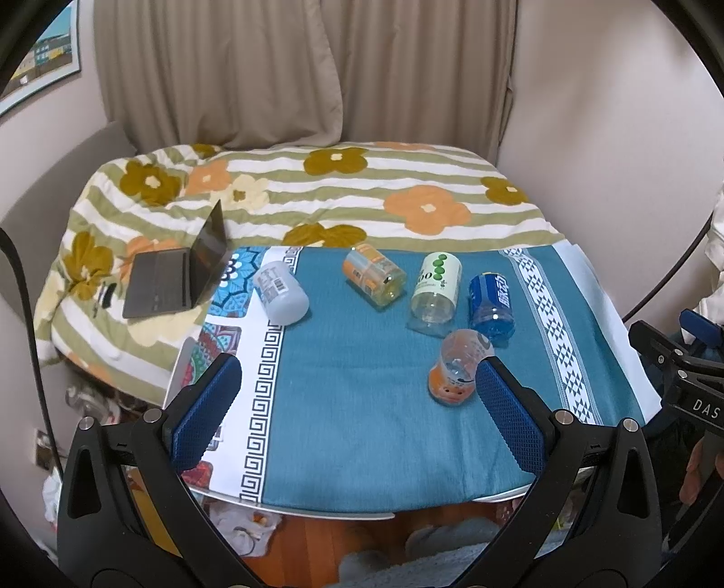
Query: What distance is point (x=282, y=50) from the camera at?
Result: About 0.905 metres
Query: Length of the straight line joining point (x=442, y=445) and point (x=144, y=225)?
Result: About 1.093 metres
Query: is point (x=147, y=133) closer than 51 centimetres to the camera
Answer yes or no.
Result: No
